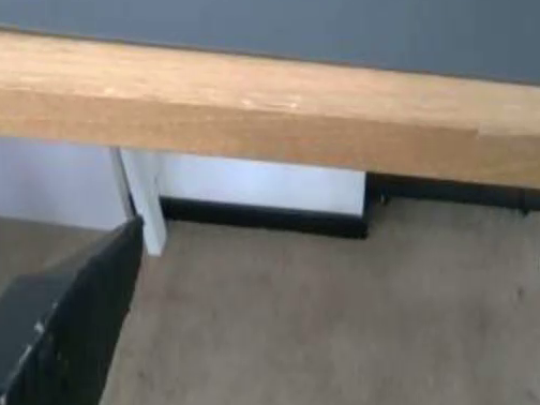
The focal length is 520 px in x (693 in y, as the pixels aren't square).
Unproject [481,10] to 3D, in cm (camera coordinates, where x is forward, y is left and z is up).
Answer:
(26.6, -10.7, 7.3)

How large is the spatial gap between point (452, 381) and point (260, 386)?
1.227 feet

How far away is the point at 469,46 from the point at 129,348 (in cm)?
94.9

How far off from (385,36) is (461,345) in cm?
89.1

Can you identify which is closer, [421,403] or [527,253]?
[421,403]

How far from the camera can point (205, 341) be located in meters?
1.07

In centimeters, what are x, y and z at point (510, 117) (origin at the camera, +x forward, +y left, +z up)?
(22.7, -10.5, 2.8)

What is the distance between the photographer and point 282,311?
43.68 inches

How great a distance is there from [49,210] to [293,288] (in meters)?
0.62

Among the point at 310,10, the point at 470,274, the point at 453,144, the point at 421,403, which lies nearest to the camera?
the point at 453,144

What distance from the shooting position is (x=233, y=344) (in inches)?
42.02

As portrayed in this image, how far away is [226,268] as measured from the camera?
1.19 meters

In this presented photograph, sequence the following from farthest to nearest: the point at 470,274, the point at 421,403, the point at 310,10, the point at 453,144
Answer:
the point at 470,274 → the point at 421,403 → the point at 310,10 → the point at 453,144

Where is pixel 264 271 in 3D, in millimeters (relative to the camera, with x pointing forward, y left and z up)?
(1176, 14, -118)

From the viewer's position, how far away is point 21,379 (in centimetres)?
8.2

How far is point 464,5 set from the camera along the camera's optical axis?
269mm

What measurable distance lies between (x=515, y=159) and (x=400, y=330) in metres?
0.88

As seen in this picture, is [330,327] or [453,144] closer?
[453,144]

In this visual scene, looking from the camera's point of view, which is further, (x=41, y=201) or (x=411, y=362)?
(x=41, y=201)

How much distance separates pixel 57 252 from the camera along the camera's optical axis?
4.095ft

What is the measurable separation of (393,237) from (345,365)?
11.60 inches

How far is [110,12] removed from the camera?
0.28 m

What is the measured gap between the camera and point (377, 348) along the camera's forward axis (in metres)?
1.04
